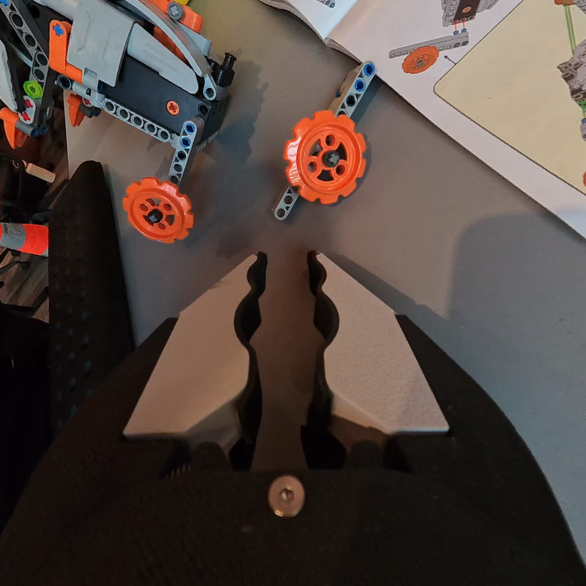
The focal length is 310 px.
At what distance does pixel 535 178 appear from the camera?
4.30 inches

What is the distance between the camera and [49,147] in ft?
9.541

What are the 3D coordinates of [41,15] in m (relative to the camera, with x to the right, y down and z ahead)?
(-0.125, -0.138, 0.148)

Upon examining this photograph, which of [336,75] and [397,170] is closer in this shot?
[397,170]

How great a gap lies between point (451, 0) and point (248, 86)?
13.6cm

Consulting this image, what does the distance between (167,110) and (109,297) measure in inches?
5.78

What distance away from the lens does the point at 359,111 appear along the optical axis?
160 millimetres

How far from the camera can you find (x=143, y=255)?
0.253 meters

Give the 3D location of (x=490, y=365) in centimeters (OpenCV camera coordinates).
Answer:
(6.8, 2.5, 10.8)

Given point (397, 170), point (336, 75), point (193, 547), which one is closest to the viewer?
point (193, 547)

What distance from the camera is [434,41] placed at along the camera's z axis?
13.6 centimetres

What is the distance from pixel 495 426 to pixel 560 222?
81 mm

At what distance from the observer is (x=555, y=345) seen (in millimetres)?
99

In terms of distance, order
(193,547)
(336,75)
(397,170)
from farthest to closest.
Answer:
(336,75)
(397,170)
(193,547)

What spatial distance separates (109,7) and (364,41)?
0.417 feet

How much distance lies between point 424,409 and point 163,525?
54 millimetres

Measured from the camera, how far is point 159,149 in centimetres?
27.6

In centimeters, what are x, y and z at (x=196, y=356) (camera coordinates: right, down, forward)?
(-2.5, 1.6, 8.2)

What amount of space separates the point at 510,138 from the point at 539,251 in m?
0.046

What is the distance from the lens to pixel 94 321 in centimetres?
23.2

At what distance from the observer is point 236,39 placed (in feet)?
0.795

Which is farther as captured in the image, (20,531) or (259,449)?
(259,449)
